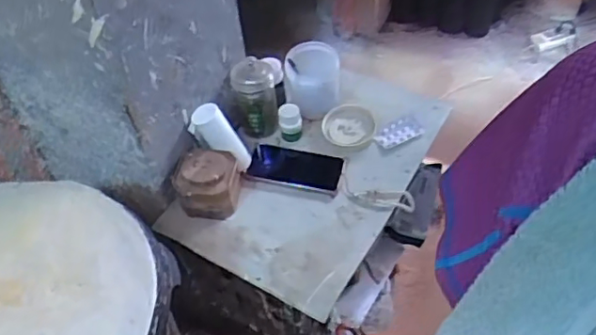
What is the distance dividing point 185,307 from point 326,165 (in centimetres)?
50.9

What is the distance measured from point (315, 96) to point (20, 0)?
542 mm

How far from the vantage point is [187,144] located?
103.3cm

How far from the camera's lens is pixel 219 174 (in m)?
0.97

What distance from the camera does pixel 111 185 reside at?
3.507 ft

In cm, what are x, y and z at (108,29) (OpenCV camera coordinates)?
(-24.3, -17.7, 75.9)

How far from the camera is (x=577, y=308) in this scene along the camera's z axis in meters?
0.23

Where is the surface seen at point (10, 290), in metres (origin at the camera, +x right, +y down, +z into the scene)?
(-0.353, 0.151, 0.727)

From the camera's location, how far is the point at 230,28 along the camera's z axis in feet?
3.39

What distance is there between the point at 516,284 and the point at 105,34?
64.5cm

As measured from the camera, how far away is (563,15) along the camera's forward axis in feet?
8.60

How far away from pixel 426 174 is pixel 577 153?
3.459ft

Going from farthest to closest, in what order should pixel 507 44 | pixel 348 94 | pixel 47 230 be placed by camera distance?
pixel 507 44
pixel 348 94
pixel 47 230

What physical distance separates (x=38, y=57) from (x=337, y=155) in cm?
52.7

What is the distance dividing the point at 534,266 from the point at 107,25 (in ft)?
2.12

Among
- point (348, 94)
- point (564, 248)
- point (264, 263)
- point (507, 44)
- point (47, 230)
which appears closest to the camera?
point (564, 248)

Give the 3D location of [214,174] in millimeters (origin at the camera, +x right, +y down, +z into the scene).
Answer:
(-137, 12, 974)

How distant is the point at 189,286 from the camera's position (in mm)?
1266

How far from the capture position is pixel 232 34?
1.05 metres

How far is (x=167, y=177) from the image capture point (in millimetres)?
1010

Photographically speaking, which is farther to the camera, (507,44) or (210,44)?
(507,44)

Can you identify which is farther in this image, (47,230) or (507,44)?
(507,44)

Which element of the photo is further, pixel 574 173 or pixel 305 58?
pixel 305 58
